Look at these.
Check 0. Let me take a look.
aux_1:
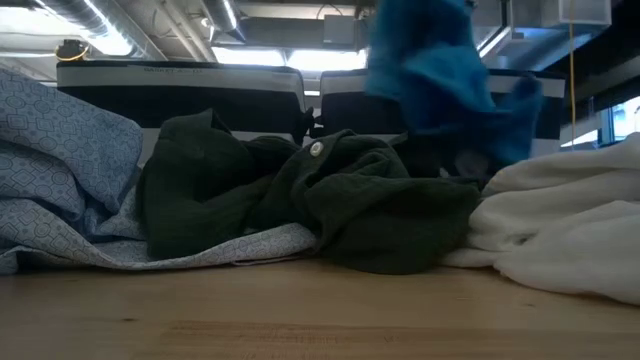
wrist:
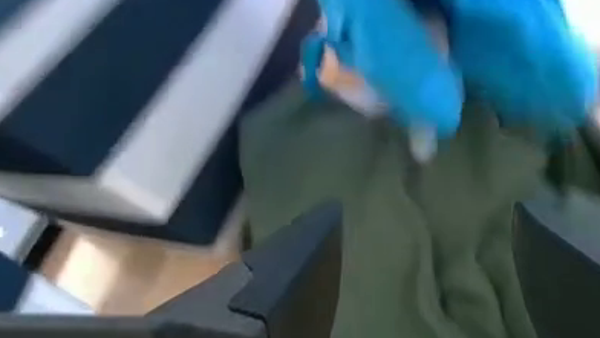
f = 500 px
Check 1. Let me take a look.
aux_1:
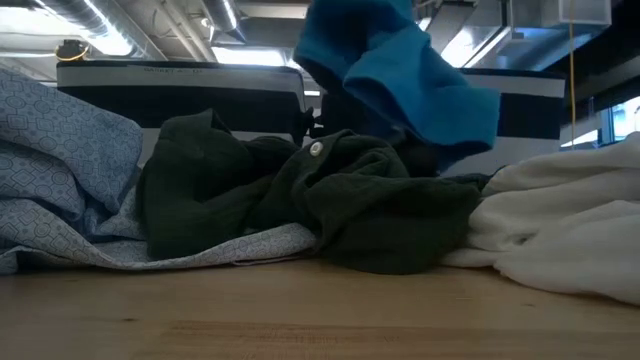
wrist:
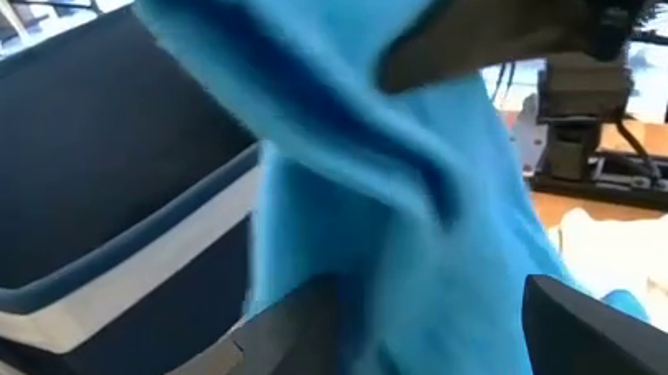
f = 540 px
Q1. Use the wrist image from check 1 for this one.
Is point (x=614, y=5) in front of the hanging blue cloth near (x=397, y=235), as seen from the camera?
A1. no

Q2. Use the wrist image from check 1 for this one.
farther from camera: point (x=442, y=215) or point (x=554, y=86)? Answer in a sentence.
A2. I'd go with point (x=554, y=86).

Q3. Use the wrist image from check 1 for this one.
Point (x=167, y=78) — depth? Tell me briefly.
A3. Maybe 544 mm.

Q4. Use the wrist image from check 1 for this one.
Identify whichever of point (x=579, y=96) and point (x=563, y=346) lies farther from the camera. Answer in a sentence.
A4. That's point (x=579, y=96).

